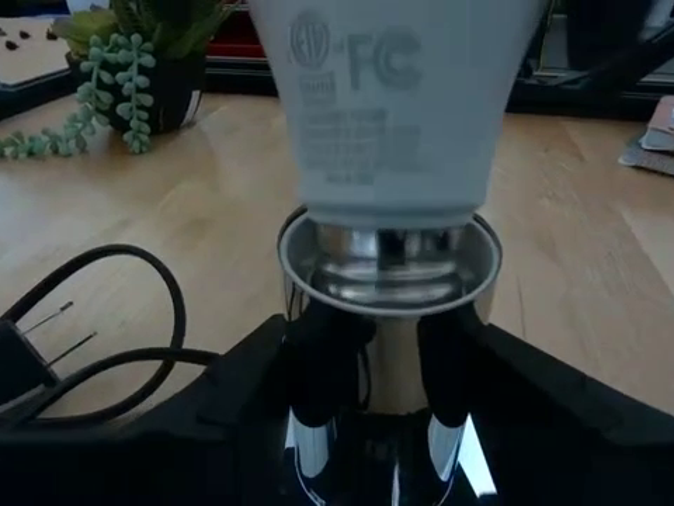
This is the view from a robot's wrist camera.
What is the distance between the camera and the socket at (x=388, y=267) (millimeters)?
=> 76
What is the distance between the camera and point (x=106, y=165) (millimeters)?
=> 300
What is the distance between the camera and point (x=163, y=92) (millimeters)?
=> 319
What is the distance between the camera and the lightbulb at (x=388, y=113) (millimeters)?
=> 62
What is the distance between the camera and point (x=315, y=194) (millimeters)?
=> 73
